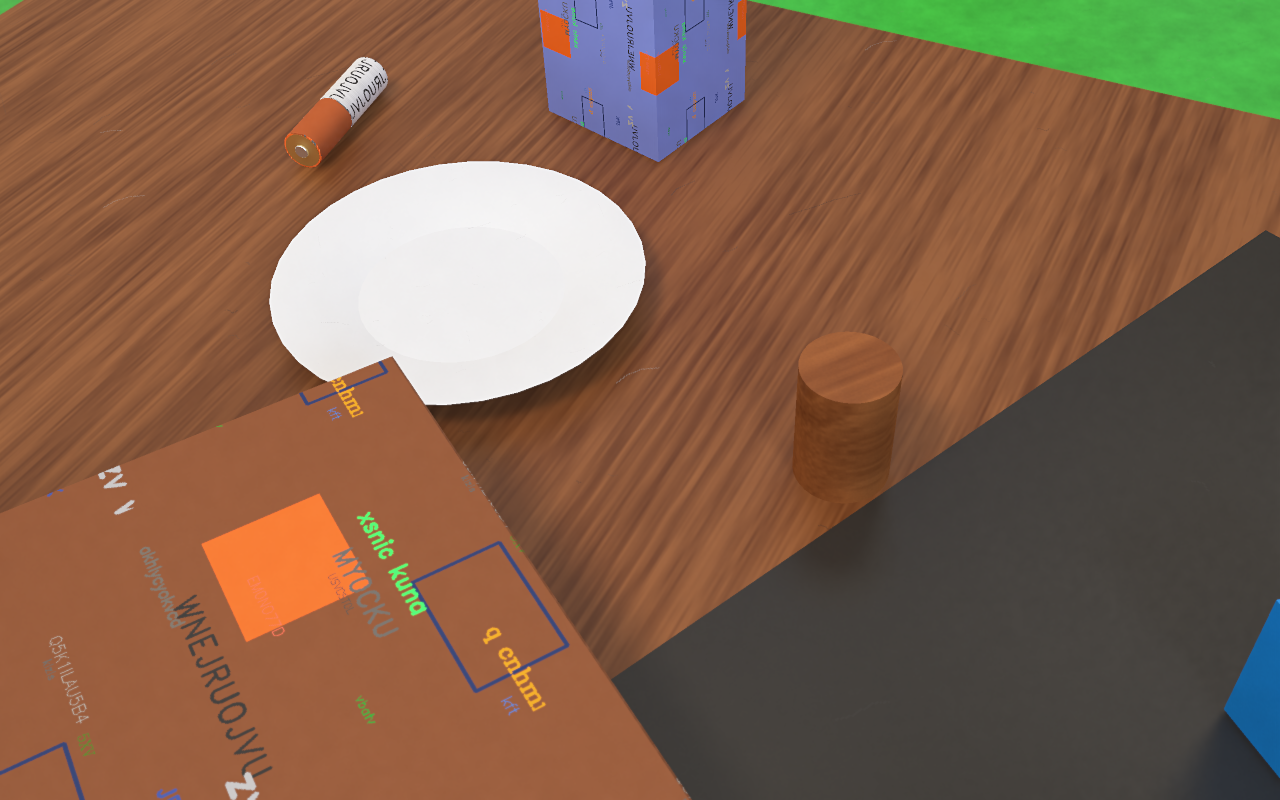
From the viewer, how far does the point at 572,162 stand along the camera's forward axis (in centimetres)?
61.2

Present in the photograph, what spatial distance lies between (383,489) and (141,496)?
0.072 metres

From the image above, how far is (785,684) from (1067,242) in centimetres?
24.4

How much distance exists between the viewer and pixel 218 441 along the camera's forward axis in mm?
424

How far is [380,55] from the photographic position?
68.2cm

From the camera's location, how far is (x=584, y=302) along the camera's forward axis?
53.0cm

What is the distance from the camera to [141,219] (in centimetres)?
59.5

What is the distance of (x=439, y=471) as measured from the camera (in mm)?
412

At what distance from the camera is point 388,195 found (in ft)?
1.900

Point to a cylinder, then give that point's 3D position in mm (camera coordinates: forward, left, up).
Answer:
(845,416), at (438, -65, -5)

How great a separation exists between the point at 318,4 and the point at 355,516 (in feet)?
1.340

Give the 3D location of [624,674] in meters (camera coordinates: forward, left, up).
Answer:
(0.422, 0.005, -0.084)

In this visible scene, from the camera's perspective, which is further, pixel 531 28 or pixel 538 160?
pixel 531 28

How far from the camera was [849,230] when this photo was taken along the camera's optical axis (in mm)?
571

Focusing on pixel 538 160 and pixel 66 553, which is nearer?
pixel 66 553

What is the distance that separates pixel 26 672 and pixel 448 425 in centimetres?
17.5

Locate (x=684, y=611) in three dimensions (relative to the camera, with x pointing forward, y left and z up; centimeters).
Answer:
(43.9, -1.4, -6.7)

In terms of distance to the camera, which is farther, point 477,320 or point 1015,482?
point 477,320
